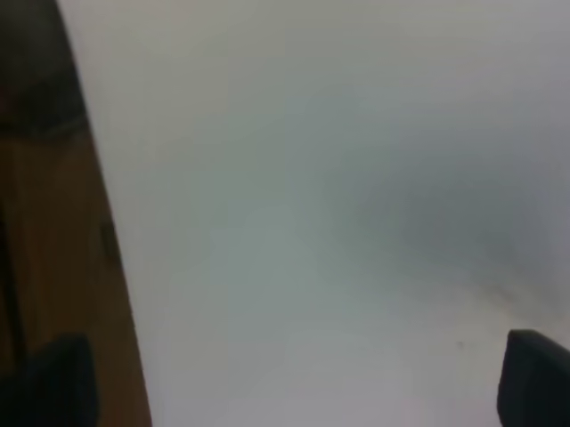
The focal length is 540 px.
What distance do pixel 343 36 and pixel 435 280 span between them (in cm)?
22.0

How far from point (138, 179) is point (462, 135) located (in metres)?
0.33

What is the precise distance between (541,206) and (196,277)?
12.33 inches

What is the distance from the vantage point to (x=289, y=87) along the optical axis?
1.617 ft

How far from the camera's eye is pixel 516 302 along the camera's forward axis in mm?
402

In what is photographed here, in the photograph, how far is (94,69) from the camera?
0.61 meters

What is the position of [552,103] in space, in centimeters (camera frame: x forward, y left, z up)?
(39.3, -19.3, 7.7)

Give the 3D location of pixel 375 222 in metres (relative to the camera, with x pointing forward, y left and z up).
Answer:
(0.453, -0.076, -0.010)

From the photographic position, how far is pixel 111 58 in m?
0.59

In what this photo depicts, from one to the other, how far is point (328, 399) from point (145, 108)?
1.124 feet

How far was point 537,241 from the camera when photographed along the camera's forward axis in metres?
0.40

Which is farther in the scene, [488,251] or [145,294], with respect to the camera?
[145,294]

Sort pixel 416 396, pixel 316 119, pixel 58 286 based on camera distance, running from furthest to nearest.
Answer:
pixel 58 286, pixel 316 119, pixel 416 396

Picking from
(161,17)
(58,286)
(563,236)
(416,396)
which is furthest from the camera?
(58,286)

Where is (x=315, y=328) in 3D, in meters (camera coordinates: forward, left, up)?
(0.474, -0.028, -0.103)

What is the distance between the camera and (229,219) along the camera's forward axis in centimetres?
51.9

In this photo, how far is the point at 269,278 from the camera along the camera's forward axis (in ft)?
1.63

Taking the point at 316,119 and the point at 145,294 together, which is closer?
the point at 316,119

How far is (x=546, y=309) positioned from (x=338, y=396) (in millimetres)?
180

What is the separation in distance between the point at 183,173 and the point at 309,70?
6.46 inches

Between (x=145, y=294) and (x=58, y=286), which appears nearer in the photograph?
(x=145, y=294)

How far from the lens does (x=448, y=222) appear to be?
1.396 ft

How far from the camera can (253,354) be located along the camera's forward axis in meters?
0.50
